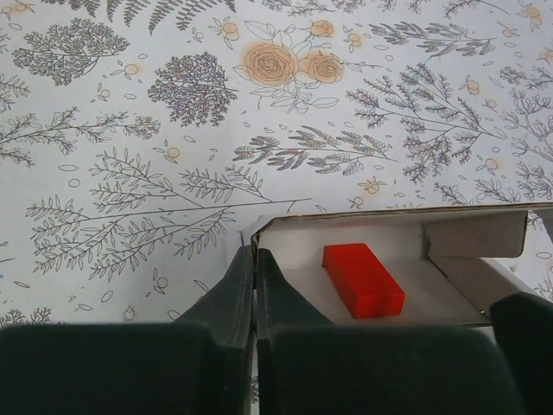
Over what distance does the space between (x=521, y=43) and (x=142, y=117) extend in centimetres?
31.9

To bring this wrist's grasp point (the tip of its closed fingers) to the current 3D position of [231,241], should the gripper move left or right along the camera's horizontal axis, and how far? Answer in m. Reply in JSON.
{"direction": "left", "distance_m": 0.020}

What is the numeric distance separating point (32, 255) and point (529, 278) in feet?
0.997

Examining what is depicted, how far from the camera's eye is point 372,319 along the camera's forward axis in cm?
18.1

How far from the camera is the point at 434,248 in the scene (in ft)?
0.722

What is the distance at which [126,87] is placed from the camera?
24.9 centimetres

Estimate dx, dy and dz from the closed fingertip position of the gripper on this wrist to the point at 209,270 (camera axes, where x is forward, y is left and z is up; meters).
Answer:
(0.065, 0.032, -0.016)

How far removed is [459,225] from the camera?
200 mm

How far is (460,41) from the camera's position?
1.026 feet

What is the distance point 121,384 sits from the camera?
0.030 meters

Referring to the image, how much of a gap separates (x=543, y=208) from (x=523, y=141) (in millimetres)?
172

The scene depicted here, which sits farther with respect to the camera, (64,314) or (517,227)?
(64,314)

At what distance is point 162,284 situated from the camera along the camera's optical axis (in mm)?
207

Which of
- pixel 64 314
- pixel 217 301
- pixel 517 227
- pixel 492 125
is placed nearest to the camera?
pixel 217 301

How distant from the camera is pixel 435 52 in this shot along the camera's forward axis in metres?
0.304

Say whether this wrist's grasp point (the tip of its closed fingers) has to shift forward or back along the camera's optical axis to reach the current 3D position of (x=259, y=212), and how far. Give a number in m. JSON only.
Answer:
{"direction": "forward", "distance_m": 0.083}

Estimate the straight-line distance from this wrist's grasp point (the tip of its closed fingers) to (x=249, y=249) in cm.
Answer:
0.9

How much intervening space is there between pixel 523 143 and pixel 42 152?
1.101ft

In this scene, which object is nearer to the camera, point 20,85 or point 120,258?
point 120,258

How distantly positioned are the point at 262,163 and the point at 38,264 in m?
0.144

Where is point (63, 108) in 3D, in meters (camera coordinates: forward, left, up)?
(0.237, 0.140, 0.065)

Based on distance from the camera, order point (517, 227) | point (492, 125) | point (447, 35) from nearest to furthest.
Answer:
1. point (517, 227)
2. point (492, 125)
3. point (447, 35)

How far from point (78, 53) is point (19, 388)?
0.924ft

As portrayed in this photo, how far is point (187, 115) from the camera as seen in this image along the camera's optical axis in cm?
24.9

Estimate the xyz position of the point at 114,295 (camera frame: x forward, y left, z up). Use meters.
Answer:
(0.201, 0.090, -0.049)

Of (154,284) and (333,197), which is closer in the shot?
(154,284)

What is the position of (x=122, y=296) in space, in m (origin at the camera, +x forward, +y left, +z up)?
(0.201, 0.086, -0.050)
